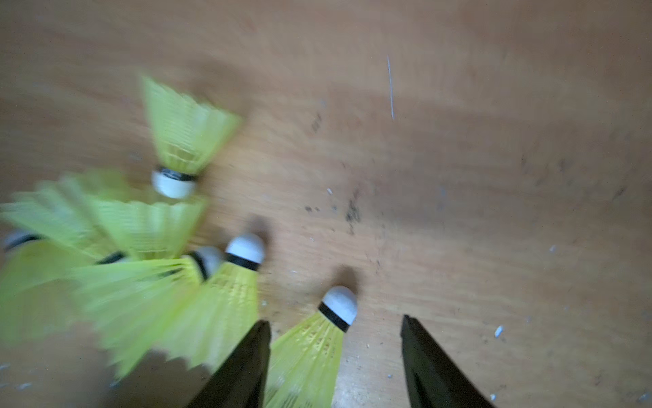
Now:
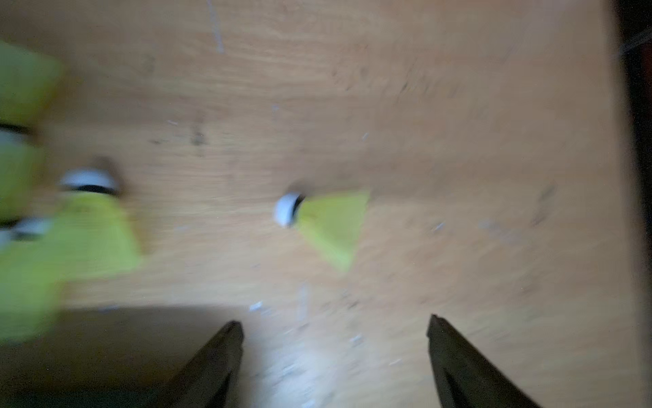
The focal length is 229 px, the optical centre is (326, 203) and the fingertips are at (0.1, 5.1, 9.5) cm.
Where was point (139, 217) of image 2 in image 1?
[277, 288]
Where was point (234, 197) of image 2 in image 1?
[379, 289]
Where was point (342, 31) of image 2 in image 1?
[542, 108]
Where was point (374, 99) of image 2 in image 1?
[572, 202]
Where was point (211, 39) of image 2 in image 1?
[383, 102]
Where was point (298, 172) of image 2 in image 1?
[458, 276]
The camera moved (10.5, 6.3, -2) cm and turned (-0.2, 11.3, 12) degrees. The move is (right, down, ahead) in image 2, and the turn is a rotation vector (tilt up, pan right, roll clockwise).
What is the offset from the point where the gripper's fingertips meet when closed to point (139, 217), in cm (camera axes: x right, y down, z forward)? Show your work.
Match in image 1: (277, 288)
Lens distortion: small
Corrected for the turn = (277, 288) rotated by (0.2, -11.3, -12) degrees = (248, 306)
Parallax in x = 248 - 139 = 109 px
Pixels from centre = 248 - 326 = -78 px
Depth = (focal length * move right - pixels from centre * move ahead) / parallax = (229 * 10.5 - (-78) * (-2)) / 109 = (2404.5 - 156) / 109 = 2248.5 / 109 = 20.6 cm
Right of the camera ~ -17.0 cm
Down from the camera ~ 1.2 cm
Offset = (right, down, depth) - fingertips = (-17.0, 1.2, 20.6) - (0.1, 5.1, 9.5) = (-17.1, -3.9, 11.1) cm
Between the fingers? no
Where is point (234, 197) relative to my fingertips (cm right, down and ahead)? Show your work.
Match in image 1: (379, 289)
Lens distortion: small
Corrected for the turn = (379, 289) rotated by (0.2, -11.3, -12) degrees = (349, 277)
Parallax in x = 349 - 234 = 115 px
Pixels from centre = 349 - 326 = 23 px
Depth = (focal length * move right - pixels from centre * move ahead) / parallax = (229 * 10.5 - 23 * (-2)) / 115 = (2404.5 - (-46)) / 115 = 2450.5 / 115 = 21.3 cm
Right of the camera ~ -8.7 cm
Down from the camera ~ -0.5 cm
Offset = (right, down, depth) - fingertips = (-8.7, -0.5, 21.3) - (0.1, 5.1, 9.5) = (-8.8, -5.6, 11.8) cm
Between the fingers? no
